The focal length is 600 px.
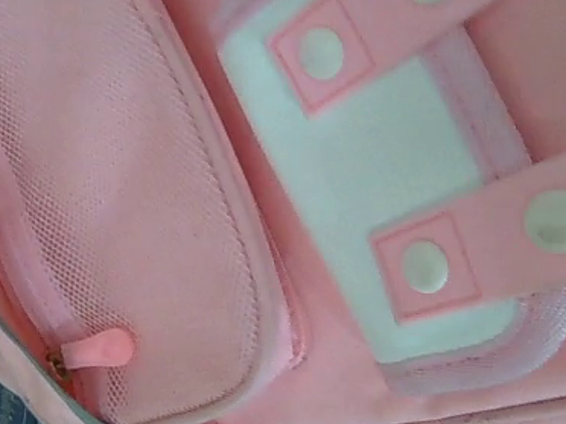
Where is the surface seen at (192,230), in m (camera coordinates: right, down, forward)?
(-0.028, 0.006, 0.182)

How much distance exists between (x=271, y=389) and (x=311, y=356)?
0.077 feet

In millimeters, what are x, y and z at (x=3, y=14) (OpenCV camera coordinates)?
(-102, -73, 213)

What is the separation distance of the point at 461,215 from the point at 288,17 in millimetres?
66

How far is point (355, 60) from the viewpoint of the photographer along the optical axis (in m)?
0.149

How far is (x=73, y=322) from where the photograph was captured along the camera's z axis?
8.67 inches

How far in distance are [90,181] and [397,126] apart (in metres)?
0.112

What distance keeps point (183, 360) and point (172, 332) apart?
1.0cm

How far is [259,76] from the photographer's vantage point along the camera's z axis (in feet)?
0.541

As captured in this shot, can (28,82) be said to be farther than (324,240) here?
Yes

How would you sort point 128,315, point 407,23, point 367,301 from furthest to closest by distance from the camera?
1. point 128,315
2. point 367,301
3. point 407,23

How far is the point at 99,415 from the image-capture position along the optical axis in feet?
0.704

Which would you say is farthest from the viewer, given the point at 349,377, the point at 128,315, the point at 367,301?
the point at 128,315

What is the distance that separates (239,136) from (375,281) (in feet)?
0.196

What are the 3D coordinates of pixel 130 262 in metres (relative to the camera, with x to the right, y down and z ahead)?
(-0.053, 0.017, 0.201)

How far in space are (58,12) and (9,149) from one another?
59mm

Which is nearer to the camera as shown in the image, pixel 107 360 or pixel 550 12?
pixel 550 12

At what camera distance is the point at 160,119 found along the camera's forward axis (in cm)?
18.3

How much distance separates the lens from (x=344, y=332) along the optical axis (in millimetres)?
181

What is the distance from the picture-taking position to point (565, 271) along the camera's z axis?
134 millimetres

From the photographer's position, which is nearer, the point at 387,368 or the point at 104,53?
the point at 387,368

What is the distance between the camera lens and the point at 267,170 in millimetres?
179

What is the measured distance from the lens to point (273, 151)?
16.9cm
